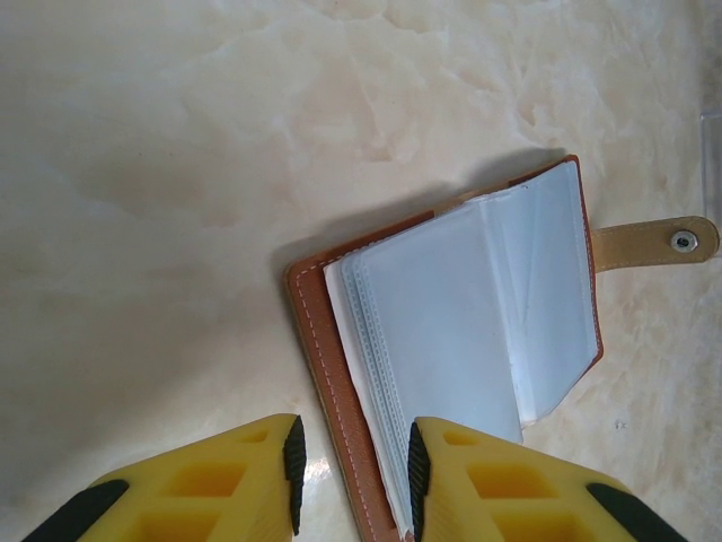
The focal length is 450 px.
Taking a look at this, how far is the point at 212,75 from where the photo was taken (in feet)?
0.352

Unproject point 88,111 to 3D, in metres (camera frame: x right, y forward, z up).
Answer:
(-0.056, 0.092, 0.034)

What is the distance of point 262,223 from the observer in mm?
117

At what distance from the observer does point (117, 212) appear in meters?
0.096

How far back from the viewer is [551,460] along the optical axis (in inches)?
2.77

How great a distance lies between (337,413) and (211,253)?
57 mm

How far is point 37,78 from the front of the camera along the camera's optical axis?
87 millimetres

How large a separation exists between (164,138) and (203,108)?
0.012 metres

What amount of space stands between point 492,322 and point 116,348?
118mm

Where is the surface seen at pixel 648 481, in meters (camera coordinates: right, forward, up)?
(0.191, 0.284, -0.134)

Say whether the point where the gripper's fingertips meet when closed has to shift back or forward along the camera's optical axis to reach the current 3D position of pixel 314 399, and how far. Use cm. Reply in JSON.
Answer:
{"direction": "forward", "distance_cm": 3.5}

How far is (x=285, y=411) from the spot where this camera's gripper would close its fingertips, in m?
0.036

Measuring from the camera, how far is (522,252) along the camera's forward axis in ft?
0.549

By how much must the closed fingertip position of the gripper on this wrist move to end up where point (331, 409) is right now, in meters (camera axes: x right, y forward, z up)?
(-0.007, 0.032, -0.004)

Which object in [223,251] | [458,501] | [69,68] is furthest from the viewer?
[223,251]

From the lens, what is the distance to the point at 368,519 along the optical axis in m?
0.136

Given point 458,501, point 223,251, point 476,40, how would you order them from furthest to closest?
point 476,40 → point 223,251 → point 458,501

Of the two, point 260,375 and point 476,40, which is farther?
point 476,40

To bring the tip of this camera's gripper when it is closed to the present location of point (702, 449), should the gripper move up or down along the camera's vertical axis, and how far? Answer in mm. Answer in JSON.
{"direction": "down", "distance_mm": 105}

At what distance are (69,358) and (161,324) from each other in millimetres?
19

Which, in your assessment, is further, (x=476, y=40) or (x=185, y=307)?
(x=476, y=40)

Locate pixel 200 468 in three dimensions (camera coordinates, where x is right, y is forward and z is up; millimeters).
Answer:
(-25, 71, -31)

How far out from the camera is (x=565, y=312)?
191 millimetres

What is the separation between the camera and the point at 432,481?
7.4 cm

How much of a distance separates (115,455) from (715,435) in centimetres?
45.7

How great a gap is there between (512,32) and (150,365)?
18.0cm

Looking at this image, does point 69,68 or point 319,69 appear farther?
point 319,69
